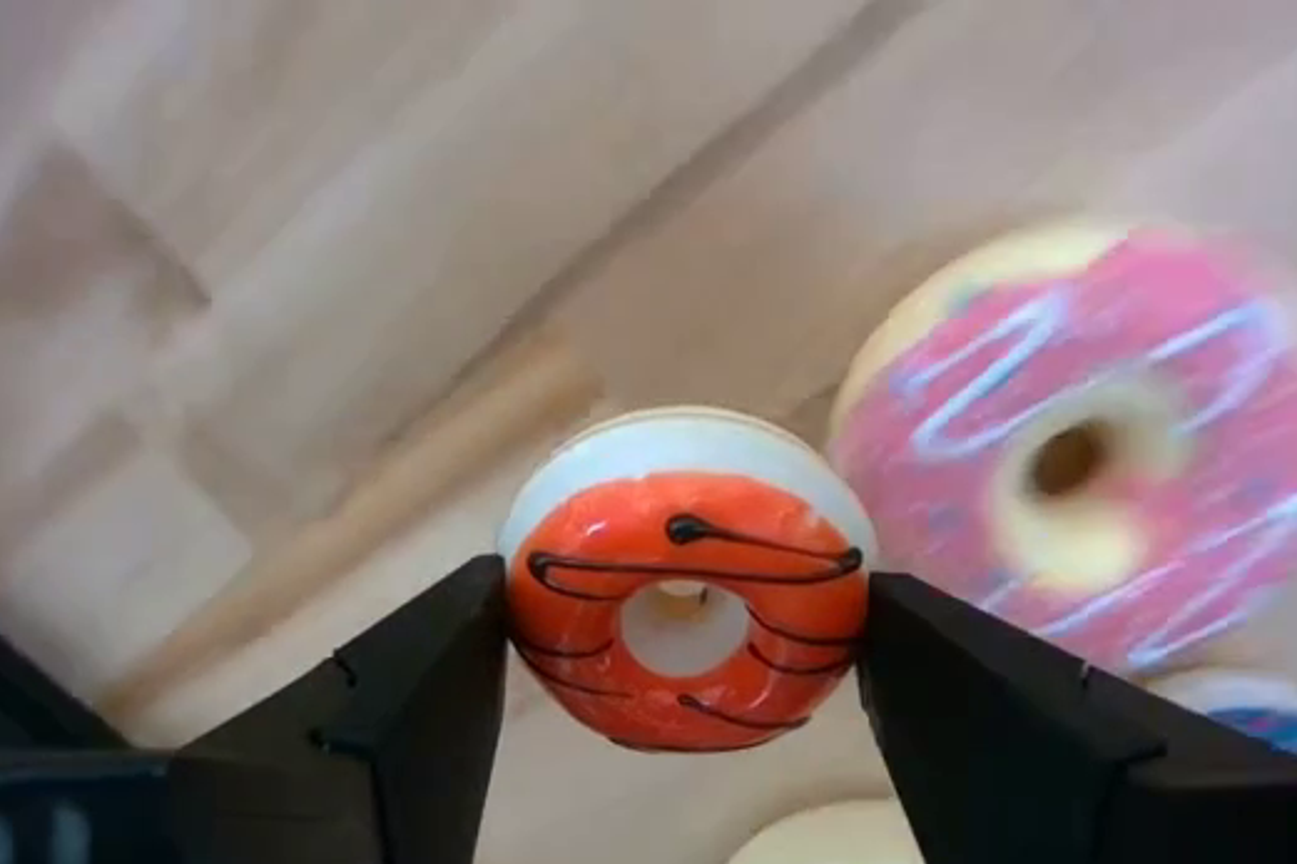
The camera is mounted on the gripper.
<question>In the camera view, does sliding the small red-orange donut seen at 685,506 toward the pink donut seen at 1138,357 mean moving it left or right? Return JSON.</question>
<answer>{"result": "right"}</answer>
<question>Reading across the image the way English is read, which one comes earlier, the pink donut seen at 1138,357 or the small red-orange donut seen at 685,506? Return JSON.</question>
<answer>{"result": "the small red-orange donut"}</answer>
